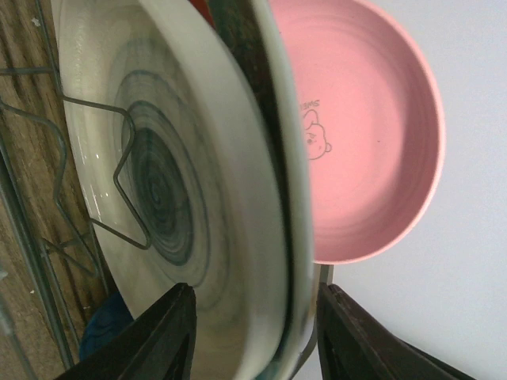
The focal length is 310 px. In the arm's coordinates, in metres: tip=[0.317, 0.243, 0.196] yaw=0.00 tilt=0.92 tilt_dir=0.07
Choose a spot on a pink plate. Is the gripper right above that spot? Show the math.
Pink plate: pixel (364, 134)
Where the gripper would land: (37, 180)
Offset right in the image: about 0.158 m
Offset up in the image: about 0.022 m
Image right, in the arm's axes = (cos(yaw), sin(yaw)) = (cos(0.00), sin(0.00)) = (1.000, 0.000)
Image up, in the arm's axes = (-sin(yaw), cos(yaw)) = (0.000, 1.000)
Move = offset right * image right + offset up * image up = 0.158 * (1.000, 0.000) + 0.022 * (0.000, 1.000) = (0.158, 0.022) m
Goal = tip + move = (0.317, 0.243) + (0.158, 0.022) = (0.475, 0.265) m
Length of the move = sqrt(0.158^2 + 0.022^2) = 0.160 m
Lined up (within 0.02 m)? 0.160 >= 0.02, so no
